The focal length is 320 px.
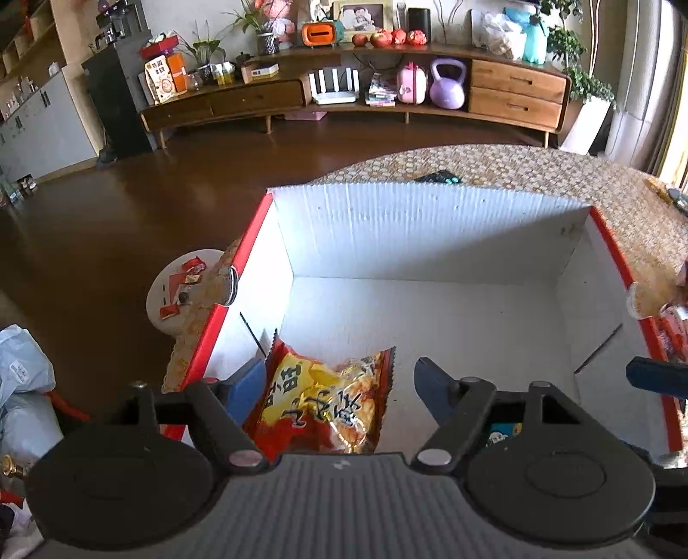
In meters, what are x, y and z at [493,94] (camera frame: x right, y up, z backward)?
(0.745, 0.934, -1.231)

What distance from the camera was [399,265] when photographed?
0.295m

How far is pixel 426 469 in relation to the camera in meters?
0.056

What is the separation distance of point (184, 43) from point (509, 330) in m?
2.422

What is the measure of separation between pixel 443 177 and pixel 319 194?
0.726 ft

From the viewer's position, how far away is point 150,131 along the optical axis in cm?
175.5

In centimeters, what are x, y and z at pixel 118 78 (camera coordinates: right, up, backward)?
(-146.8, 137.6, -141.0)

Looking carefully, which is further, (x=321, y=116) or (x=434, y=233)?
(x=321, y=116)

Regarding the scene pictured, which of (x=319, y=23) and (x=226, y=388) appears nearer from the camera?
(x=226, y=388)

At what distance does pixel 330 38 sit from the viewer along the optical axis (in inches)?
50.42

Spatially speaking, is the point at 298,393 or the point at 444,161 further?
the point at 444,161

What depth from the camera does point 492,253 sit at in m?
0.267

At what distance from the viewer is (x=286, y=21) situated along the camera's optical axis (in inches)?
52.42

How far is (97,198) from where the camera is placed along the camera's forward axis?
1.653m

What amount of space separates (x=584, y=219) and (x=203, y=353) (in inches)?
11.99

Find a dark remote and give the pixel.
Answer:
[439,177]

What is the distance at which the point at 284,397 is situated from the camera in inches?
7.31

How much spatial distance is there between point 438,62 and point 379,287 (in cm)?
149.3
